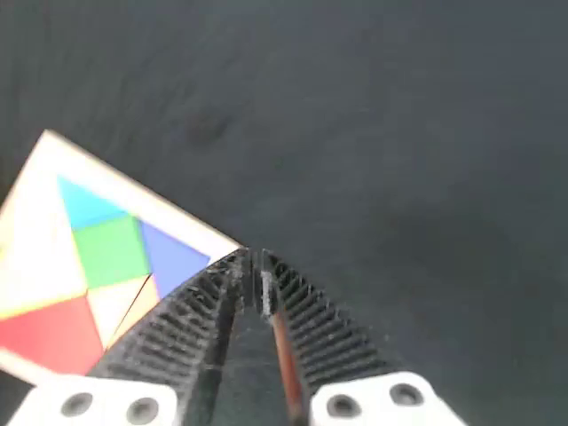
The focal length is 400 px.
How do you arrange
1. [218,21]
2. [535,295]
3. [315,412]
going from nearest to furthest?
1. [315,412]
2. [218,21]
3. [535,295]

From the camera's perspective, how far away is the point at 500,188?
0.25m

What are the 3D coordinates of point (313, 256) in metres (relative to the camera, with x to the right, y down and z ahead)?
(0.021, 0.030, 0.242)

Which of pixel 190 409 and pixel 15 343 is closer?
pixel 190 409

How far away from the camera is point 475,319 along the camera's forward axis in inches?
10.21

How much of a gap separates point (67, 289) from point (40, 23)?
143 millimetres

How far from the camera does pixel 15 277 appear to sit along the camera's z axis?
0.727 ft

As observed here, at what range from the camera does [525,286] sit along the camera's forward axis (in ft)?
0.86

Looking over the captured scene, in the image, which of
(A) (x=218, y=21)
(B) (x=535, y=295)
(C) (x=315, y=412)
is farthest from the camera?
(B) (x=535, y=295)

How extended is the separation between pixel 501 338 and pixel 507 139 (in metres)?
0.13

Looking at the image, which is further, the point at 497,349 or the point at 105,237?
the point at 497,349

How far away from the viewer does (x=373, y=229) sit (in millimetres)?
244

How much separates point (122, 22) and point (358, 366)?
21.0 centimetres

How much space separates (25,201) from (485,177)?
0.27 m

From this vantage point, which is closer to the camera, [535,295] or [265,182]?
[265,182]

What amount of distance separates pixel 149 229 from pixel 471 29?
21.8 centimetres

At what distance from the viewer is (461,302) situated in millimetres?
257

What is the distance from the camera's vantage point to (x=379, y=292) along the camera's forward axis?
9.83 inches

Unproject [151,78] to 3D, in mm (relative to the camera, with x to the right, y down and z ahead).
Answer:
(-69, -70, 220)

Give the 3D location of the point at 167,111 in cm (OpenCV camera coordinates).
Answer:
(-6.2, -5.3, 22.3)

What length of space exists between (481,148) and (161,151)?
189 millimetres

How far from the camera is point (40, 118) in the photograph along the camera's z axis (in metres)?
0.22

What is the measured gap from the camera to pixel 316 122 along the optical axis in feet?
0.76
